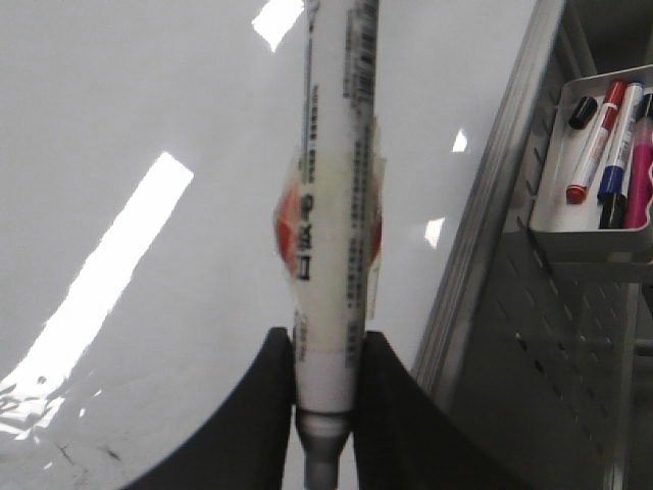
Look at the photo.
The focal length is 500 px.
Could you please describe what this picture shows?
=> The picture shows a marker upright in the foreground before a glossy whiteboard, with a tray of further markers on the right.
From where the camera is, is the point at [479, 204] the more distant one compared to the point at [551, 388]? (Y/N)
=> N
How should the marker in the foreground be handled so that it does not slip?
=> It should be gripped firmly but gently around its barrel and kept steady while it is moved.
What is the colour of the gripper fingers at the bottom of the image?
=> The gripper fingers are black.
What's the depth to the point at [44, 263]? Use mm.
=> It's about 215 millimetres away.
